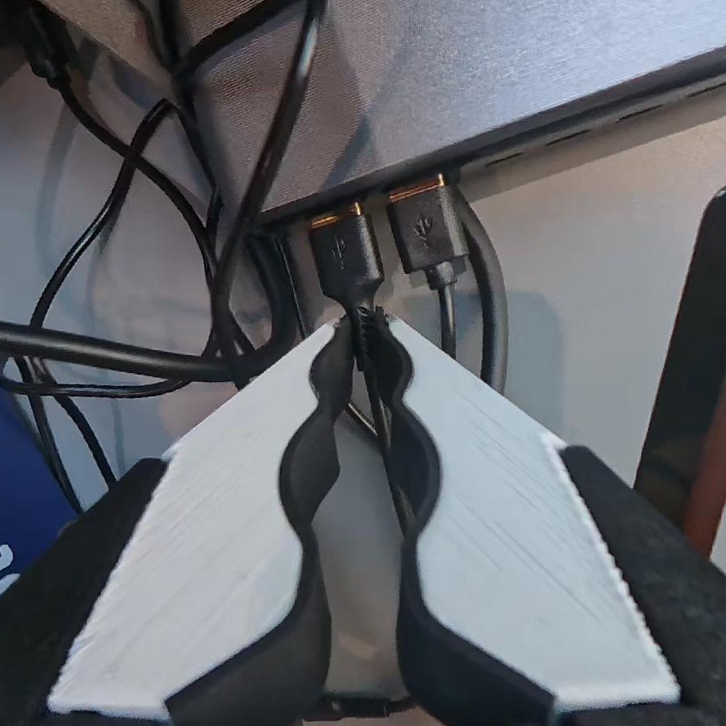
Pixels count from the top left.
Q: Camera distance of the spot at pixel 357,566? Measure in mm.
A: 186 mm
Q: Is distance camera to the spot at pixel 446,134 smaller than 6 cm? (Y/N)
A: N
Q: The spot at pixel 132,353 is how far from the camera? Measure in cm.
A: 13.0 cm
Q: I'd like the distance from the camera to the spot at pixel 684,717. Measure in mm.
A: 60 mm
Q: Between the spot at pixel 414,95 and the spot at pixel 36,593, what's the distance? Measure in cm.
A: 10.0 cm
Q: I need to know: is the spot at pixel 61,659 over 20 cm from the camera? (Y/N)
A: N
